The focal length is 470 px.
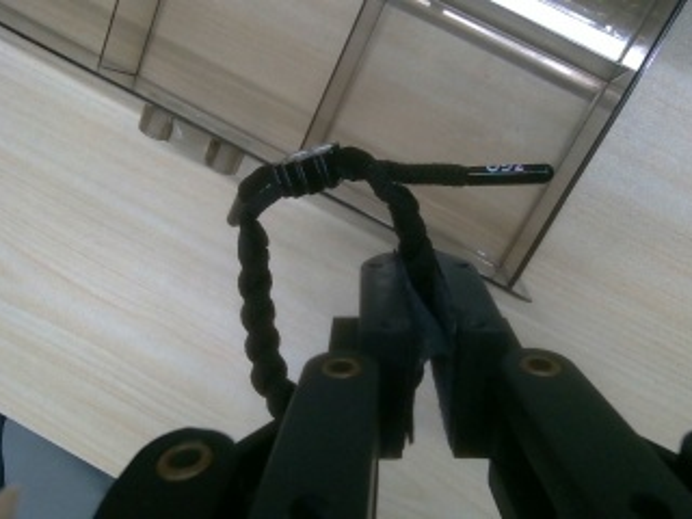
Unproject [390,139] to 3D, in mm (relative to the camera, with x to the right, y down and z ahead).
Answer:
(15, -40, 155)

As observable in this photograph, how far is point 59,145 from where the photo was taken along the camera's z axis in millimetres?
181

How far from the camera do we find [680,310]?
0.477 feet

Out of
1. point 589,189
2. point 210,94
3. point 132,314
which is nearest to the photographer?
point 589,189

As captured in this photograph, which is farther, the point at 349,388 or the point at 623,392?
the point at 623,392

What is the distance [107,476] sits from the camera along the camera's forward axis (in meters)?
0.25

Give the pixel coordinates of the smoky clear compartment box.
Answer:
(433, 98)

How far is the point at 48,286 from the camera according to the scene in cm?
19.2

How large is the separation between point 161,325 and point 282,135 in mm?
87

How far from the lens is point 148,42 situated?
16.6cm

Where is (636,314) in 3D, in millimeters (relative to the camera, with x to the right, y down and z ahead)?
(95, 18, 148)

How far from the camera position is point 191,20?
0.532 ft

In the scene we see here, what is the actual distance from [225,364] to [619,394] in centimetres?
14.1

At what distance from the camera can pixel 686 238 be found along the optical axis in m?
0.14

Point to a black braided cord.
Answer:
[254,282]

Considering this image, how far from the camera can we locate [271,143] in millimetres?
163

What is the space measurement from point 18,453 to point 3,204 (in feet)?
0.49

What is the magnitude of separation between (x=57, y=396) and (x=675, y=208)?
0.792 ft

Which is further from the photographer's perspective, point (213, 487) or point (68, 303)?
point (68, 303)
